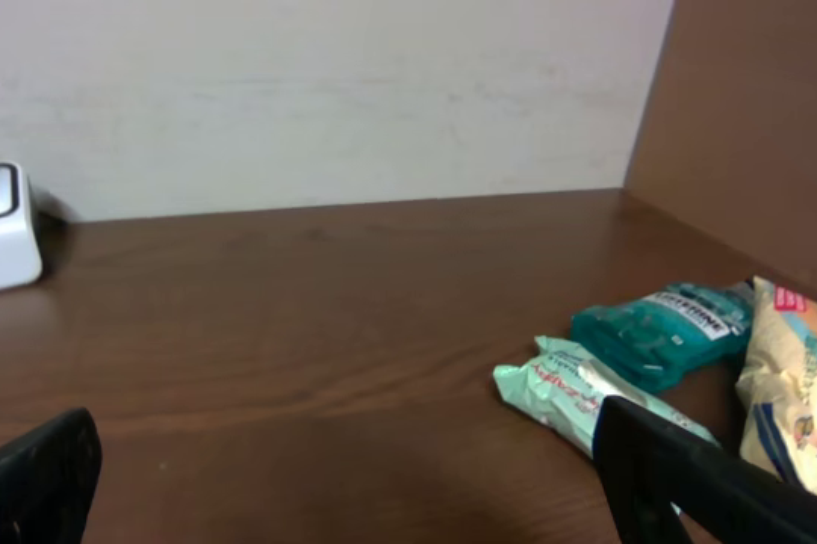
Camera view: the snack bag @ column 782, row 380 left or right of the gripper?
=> right
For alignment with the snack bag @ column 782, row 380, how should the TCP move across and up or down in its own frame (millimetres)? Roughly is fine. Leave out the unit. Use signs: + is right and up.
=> 272, -114
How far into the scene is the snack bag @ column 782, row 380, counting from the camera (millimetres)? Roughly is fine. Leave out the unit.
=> 298
